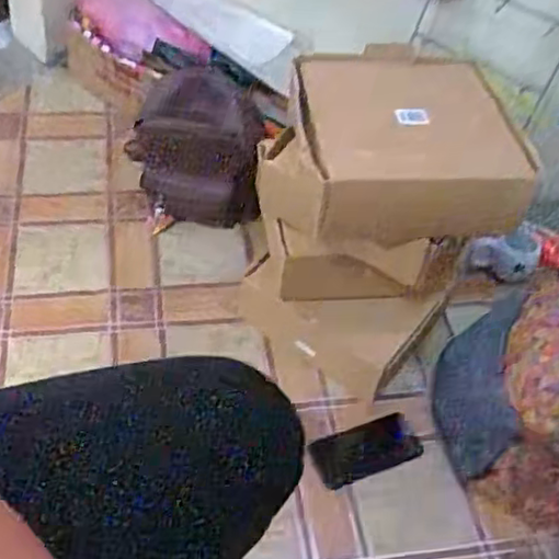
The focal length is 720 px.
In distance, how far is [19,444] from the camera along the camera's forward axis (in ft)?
1.541

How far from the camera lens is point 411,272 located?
99.8 cm

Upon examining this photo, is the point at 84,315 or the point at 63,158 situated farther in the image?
the point at 63,158

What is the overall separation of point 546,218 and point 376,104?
1.481 ft

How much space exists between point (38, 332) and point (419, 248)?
0.611 meters

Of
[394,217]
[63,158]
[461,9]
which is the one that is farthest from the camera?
[63,158]

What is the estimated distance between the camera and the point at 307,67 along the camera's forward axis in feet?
3.203

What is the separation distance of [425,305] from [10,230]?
0.749m

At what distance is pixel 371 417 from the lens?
1.090m

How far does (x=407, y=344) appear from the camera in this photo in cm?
111.1

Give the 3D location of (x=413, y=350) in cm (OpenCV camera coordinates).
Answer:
(20.3, 10.7, 110.6)

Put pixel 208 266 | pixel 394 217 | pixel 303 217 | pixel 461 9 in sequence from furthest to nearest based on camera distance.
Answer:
pixel 208 266 → pixel 461 9 → pixel 303 217 → pixel 394 217

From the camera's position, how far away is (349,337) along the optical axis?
1126 mm

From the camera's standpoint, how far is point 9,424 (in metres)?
0.466

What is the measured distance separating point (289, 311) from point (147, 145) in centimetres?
50.1

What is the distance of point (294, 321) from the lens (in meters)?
1.139

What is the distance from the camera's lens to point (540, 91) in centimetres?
114.6

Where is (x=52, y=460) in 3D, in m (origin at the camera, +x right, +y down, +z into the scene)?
(-0.150, 0.119, 0.476)

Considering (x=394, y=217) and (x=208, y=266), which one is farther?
(x=208, y=266)

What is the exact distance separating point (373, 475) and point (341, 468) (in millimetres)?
46

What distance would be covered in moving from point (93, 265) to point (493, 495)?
754 millimetres

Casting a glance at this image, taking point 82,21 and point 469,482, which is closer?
point 469,482

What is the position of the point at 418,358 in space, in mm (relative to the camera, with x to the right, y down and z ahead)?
(209, 120, 1104)
